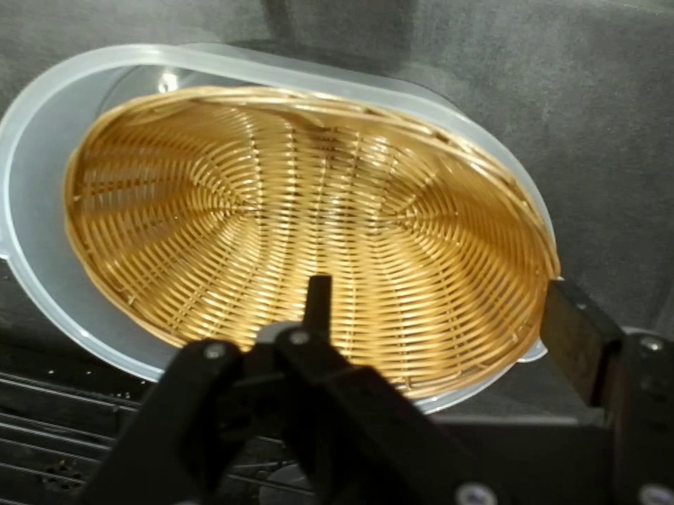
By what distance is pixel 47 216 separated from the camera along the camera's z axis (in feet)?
0.880

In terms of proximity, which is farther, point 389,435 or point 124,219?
point 124,219

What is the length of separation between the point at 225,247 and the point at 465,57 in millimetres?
161

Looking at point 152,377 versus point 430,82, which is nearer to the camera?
point 430,82

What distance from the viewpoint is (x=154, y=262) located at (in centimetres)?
26.3

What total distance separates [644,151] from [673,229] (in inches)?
1.98

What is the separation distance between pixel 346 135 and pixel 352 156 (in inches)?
0.49

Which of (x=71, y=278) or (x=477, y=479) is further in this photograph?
(x=71, y=278)

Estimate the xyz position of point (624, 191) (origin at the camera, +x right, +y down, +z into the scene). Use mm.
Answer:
(154, -33, 272)

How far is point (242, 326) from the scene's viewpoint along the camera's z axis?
10.76 inches

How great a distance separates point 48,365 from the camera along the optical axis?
1.183ft

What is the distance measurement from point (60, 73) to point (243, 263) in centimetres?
12.6

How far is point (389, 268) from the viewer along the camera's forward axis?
293 mm

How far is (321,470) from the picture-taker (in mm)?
104

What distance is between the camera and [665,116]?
0.251m

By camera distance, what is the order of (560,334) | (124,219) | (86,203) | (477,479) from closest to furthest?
(477,479) < (560,334) < (86,203) < (124,219)

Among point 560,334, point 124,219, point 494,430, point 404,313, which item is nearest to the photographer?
point 494,430

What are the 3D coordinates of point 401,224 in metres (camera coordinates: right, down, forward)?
(0.037, -0.016, 0.295)

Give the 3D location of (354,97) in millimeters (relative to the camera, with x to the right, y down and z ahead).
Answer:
(7, -62, 205)

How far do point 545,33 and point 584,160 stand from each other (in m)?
0.069

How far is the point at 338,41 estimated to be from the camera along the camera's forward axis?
0.847ft

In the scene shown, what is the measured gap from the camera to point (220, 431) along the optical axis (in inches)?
4.35

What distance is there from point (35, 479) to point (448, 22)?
455 mm
